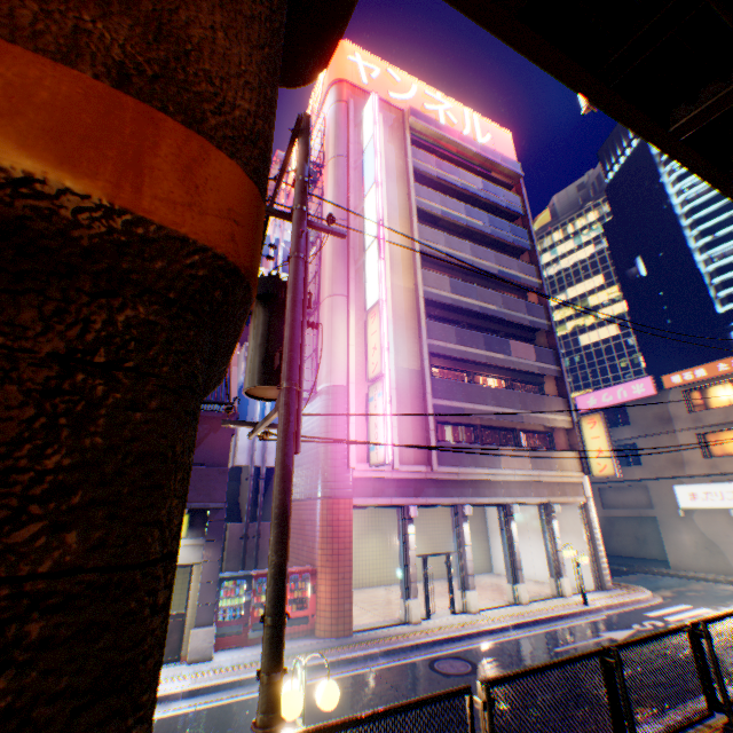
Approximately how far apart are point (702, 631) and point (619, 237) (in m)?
68.9

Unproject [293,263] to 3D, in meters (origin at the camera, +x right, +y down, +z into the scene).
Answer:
(-0.95, -1.34, 4.80)

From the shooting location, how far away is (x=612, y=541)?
32062 mm

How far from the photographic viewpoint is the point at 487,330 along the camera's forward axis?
23.2m

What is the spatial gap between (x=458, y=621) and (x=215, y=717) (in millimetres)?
9222

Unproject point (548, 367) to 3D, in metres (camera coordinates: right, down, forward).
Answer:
(11.02, 0.03, 22.25)

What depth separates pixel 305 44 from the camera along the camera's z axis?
3109 mm

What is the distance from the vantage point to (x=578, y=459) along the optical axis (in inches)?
818

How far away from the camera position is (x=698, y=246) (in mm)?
49406

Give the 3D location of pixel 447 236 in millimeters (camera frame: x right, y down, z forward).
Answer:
(4864, -7831, 22078)

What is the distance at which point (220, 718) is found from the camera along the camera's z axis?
8156 millimetres

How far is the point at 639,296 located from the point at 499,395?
50679 mm

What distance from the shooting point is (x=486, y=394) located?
754 inches

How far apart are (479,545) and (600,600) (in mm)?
8902

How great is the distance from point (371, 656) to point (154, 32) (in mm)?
14145

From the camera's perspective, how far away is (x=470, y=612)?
49.3 ft

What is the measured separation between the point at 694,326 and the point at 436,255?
4783 cm

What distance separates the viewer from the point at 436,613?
15.1 meters

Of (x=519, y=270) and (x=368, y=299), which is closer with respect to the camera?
(x=368, y=299)

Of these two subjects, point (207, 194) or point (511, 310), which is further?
point (511, 310)

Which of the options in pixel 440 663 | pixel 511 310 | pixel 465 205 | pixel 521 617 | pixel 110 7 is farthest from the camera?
pixel 465 205

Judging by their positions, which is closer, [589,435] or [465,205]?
[589,435]

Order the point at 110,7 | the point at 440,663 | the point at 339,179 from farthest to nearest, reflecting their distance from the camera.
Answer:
the point at 339,179
the point at 440,663
the point at 110,7
